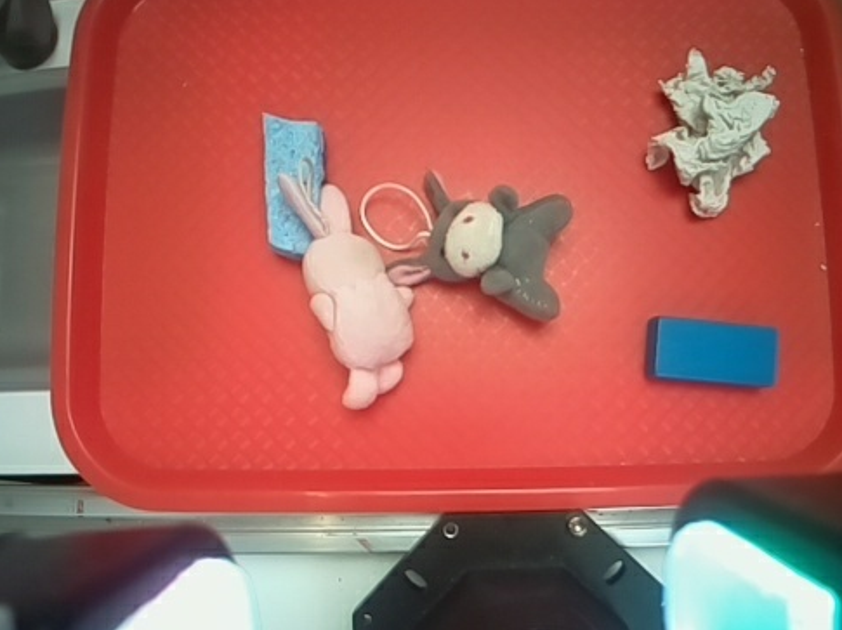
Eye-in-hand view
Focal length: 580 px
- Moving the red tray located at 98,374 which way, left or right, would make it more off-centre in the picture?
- Left.
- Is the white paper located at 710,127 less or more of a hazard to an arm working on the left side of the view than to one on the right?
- Less.
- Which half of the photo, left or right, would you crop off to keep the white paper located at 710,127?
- Left.
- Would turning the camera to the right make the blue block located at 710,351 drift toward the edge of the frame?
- No.
